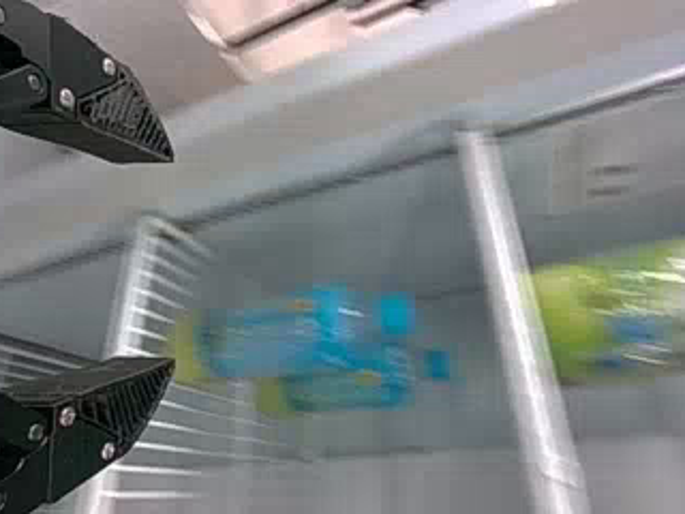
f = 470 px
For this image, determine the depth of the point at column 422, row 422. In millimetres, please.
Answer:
roughly 588 mm
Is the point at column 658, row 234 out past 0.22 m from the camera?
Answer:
yes
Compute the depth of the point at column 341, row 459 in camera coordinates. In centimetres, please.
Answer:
roughly 59.5 cm
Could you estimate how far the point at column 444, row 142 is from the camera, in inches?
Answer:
roughly 13.9 in
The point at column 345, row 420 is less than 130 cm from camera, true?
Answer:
yes
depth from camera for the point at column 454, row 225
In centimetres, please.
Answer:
roughly 46.5 cm
